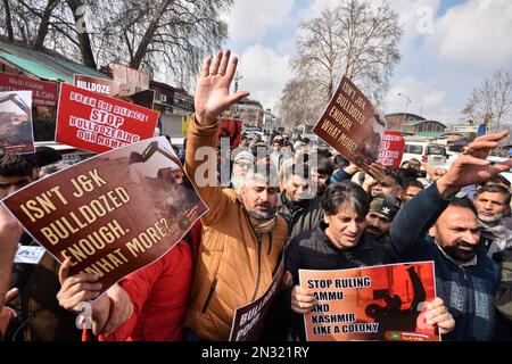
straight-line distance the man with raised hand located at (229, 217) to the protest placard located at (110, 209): 0.51m
